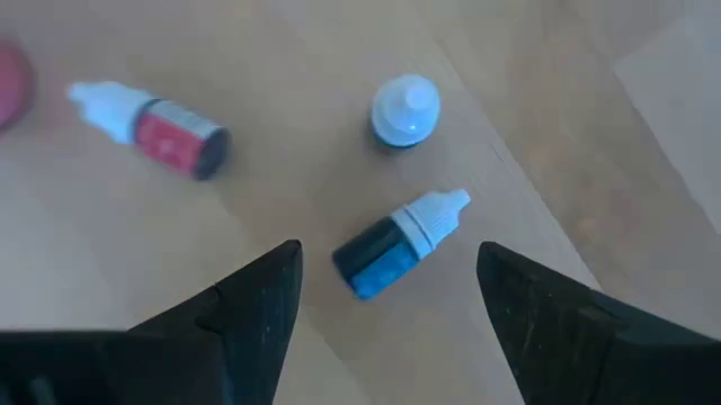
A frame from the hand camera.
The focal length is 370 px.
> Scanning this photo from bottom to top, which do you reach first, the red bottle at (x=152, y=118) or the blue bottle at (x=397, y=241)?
the blue bottle
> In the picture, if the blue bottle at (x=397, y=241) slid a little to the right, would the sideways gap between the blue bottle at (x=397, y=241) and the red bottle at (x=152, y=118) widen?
yes
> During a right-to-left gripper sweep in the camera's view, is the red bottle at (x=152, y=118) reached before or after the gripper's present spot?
after
